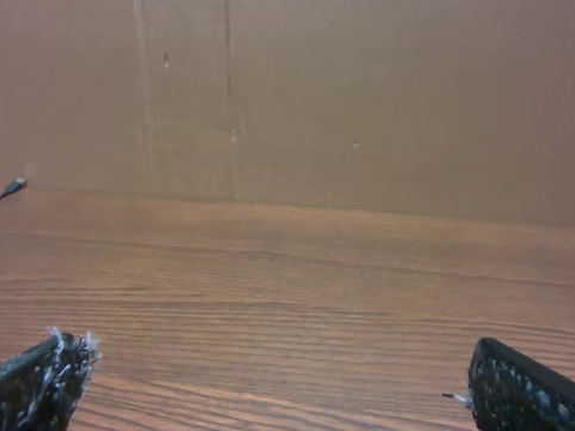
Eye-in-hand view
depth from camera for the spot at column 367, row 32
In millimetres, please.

530

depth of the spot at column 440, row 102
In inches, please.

21.7

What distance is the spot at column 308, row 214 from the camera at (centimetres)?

61.4

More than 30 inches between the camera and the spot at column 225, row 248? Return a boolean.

False

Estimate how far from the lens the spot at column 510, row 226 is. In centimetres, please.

57.9

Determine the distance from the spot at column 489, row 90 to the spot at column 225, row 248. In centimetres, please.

42.1

